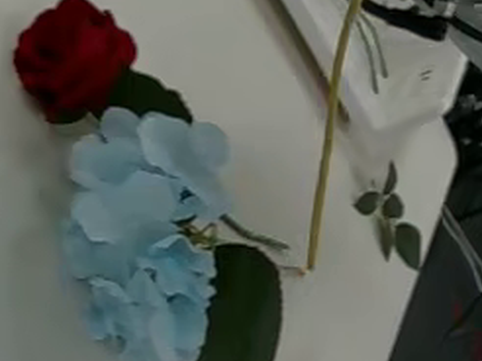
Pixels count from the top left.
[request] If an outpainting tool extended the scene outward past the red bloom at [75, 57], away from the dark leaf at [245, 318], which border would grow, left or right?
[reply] left
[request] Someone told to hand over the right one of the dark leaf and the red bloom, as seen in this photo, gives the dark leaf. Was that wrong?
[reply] no
